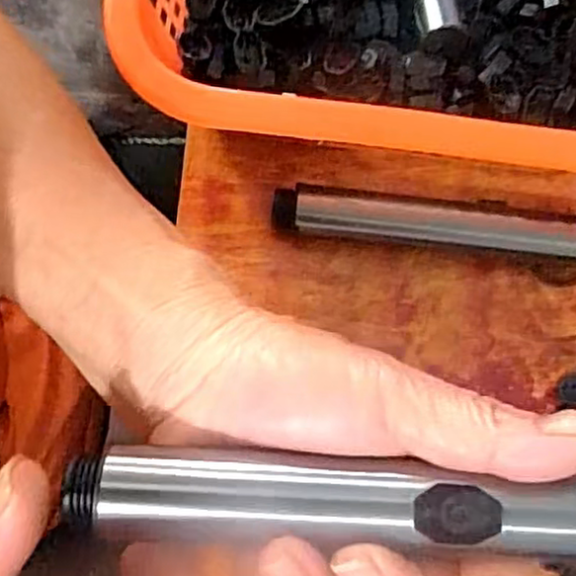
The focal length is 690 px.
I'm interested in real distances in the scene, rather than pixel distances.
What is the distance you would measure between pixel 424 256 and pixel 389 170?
4.8 centimetres

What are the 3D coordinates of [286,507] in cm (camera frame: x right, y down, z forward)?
(-0.1, 6.0, 19.2)

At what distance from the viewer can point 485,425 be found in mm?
185

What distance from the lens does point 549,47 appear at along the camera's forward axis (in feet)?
1.046

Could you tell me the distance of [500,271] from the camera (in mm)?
346

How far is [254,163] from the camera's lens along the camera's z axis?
355 millimetres

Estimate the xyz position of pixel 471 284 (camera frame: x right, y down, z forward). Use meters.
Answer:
(0.091, -0.002, 0.346)

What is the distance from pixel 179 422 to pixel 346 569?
64mm

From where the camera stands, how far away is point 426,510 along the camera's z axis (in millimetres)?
188

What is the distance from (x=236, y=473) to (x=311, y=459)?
0.021 meters

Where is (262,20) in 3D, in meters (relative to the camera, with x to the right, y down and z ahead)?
(-0.012, -0.122, 0.315)

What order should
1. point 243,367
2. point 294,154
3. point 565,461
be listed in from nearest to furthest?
point 565,461 → point 243,367 → point 294,154

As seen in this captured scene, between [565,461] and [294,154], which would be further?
[294,154]

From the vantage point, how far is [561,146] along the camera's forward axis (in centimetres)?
26.4

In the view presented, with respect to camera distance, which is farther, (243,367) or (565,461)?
(243,367)

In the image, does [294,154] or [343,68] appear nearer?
[343,68]

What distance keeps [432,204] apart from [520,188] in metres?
0.055

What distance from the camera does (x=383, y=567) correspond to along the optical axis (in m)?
0.183

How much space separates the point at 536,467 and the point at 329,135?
14.6cm

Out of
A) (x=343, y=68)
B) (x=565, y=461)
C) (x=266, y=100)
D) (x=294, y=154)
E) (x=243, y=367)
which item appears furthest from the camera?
(x=294, y=154)

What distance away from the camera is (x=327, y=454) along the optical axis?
0.645 ft

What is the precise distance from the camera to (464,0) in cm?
33.5

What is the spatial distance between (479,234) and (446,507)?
0.173 meters
